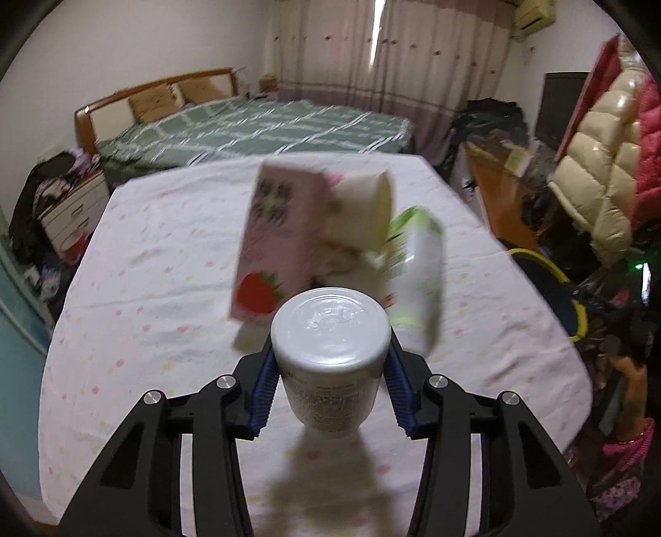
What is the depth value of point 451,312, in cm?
Depth: 22.8 cm.

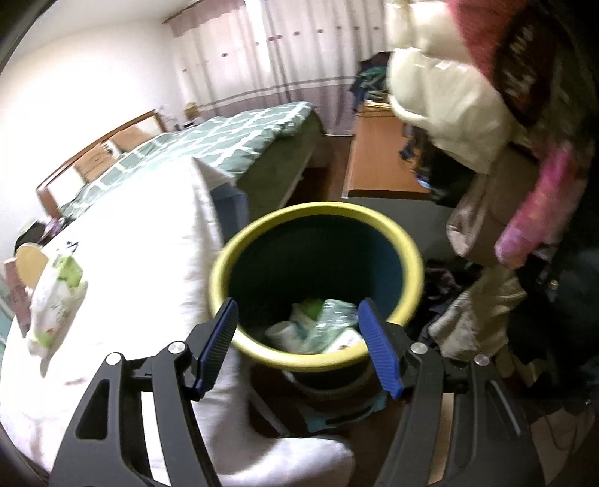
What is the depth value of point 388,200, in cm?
Depth: 56.9 cm.

